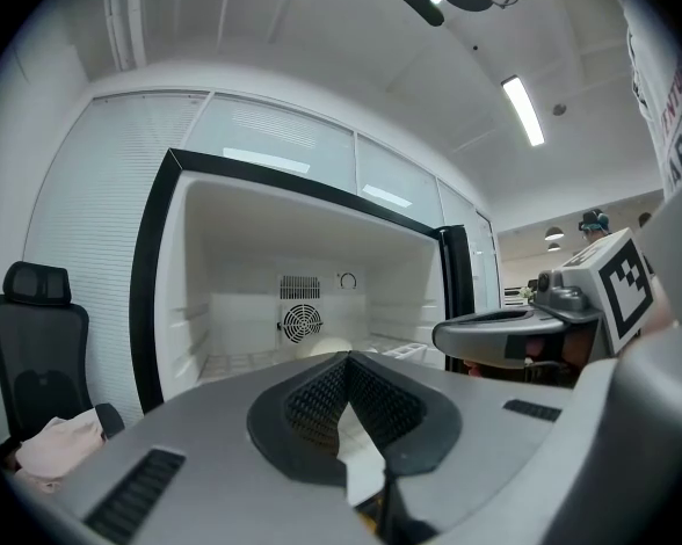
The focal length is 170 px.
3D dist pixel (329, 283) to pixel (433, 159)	7.2ft
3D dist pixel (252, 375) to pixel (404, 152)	6.3ft
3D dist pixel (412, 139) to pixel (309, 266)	6.7ft
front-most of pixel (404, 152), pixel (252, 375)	Pixel (252, 375)
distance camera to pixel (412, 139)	5.1ft
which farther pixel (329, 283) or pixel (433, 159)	Pixel (433, 159)
